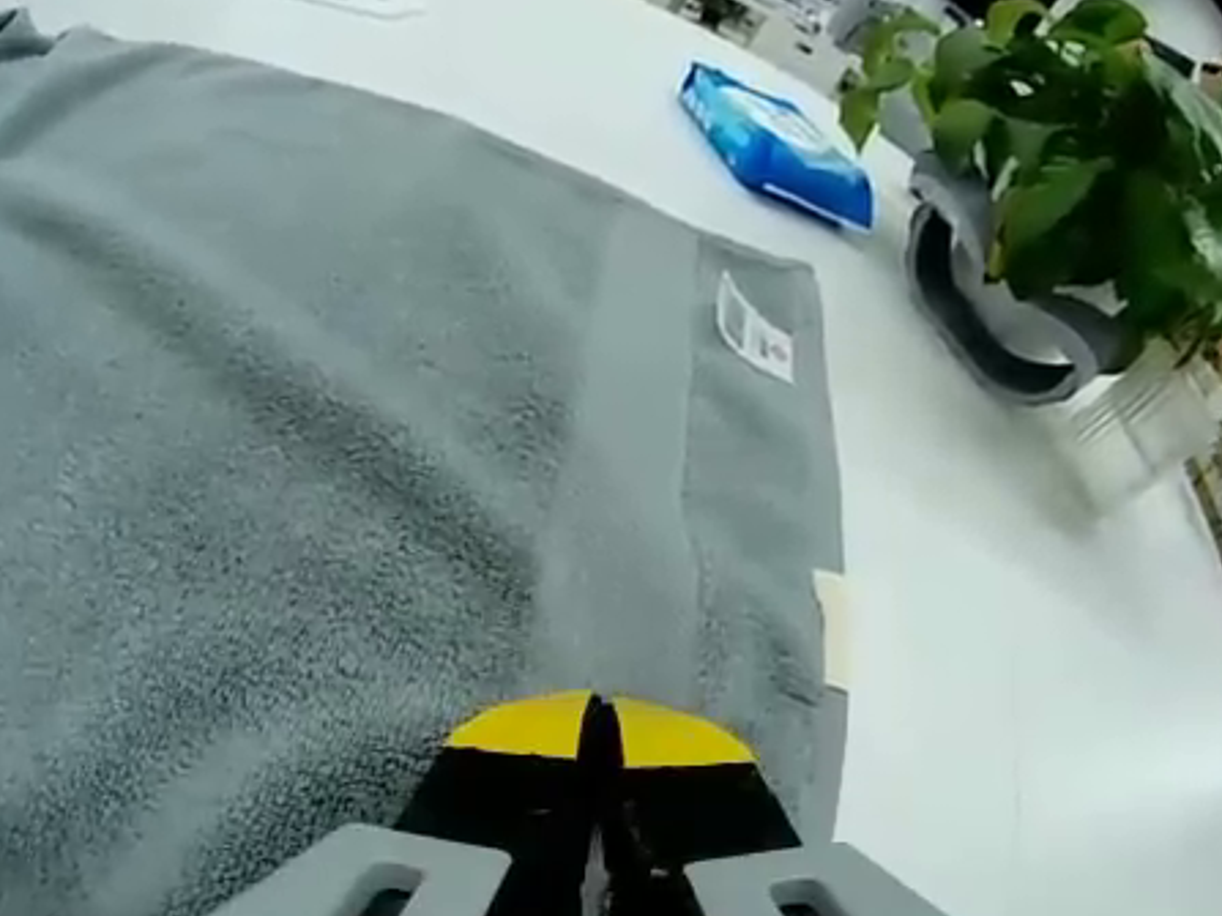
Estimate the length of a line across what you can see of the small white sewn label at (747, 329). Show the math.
Real span ≈ 4.3 cm
Edges: (716, 298), (791, 373)
Span in the image = √((791 − 716)² + (373 − 298)²) = 106 px
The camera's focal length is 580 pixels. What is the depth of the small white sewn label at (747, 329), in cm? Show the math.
Distance = focal length × real span / span in the image = 580 × 4.3 / 106 = 23.5 cm
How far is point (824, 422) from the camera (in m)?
0.205
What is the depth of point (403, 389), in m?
0.142
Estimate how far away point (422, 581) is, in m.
0.115
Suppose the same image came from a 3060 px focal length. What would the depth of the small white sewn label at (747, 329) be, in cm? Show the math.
Distance = focal length × real span / span in the image = 3060 × 4.3 / 106 = 124.1 cm
